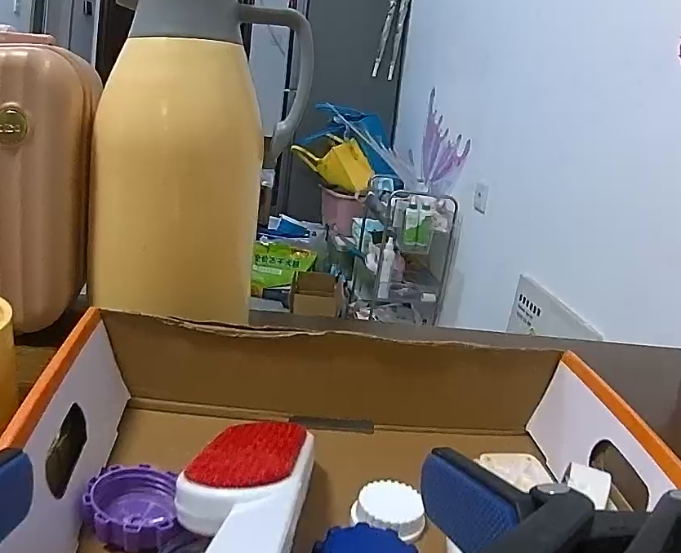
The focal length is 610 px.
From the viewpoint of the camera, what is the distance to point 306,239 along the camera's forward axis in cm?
285.3

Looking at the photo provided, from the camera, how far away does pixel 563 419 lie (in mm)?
390

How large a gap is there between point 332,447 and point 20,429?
8.24 inches

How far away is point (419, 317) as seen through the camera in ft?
7.20

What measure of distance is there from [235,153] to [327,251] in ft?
7.64

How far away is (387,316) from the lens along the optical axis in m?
2.20

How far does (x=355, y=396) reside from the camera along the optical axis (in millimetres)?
402

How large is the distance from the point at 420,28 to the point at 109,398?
2651mm

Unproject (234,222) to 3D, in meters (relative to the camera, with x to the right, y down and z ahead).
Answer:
(-0.081, -0.042, 0.465)

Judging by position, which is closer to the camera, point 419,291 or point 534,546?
point 534,546

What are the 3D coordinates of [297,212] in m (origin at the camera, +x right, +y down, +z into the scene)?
(-0.216, -0.328, 3.117)

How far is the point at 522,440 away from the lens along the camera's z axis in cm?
42.1

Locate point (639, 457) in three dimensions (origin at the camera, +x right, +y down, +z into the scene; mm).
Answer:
(175, 98, 308)

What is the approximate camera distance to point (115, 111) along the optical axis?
1.356 ft

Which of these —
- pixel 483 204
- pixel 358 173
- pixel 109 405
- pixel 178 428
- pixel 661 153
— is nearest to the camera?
pixel 109 405

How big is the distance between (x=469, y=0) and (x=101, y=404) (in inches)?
83.40

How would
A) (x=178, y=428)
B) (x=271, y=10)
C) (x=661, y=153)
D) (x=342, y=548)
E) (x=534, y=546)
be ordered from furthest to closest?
(x=661, y=153), (x=271, y=10), (x=178, y=428), (x=342, y=548), (x=534, y=546)

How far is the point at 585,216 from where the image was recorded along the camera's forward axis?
1.32 m

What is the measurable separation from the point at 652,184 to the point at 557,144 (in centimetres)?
41.3

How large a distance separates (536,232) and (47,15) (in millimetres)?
3375

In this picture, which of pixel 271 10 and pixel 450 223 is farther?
pixel 450 223

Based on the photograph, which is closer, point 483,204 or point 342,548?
point 342,548

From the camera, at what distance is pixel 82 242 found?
0.45 meters
